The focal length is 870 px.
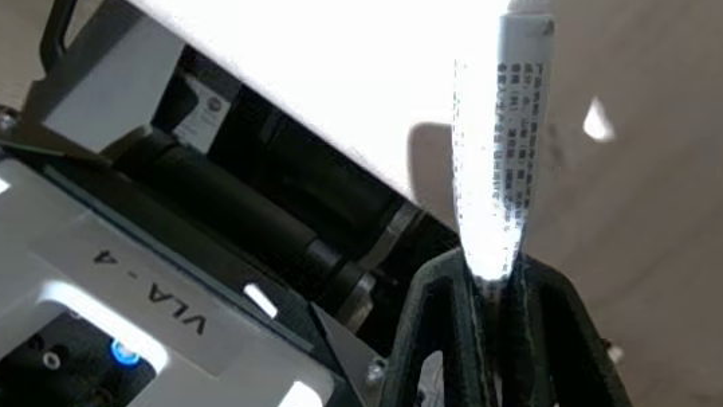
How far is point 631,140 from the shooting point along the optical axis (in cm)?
17.6

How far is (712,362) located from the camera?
18.8 cm

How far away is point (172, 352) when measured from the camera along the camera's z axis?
377 millimetres

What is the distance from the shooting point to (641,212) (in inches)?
7.12

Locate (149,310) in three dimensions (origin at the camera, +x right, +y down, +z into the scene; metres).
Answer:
(-0.094, 0.048, 0.391)

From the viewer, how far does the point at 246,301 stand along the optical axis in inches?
16.71

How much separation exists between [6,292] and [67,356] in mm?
118

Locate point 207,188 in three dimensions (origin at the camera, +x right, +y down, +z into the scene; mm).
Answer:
(-90, -7, 523)

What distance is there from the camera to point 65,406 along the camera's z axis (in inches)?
18.39

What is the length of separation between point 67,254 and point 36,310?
0.029m

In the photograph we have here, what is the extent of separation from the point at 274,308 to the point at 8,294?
0.119 metres

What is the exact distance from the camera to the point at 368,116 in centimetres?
19.5

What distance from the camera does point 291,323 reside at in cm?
43.0

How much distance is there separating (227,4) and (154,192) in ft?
0.955

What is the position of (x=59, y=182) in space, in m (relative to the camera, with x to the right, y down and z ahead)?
(-0.144, -0.009, 0.432)

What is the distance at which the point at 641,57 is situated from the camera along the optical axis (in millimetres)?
169
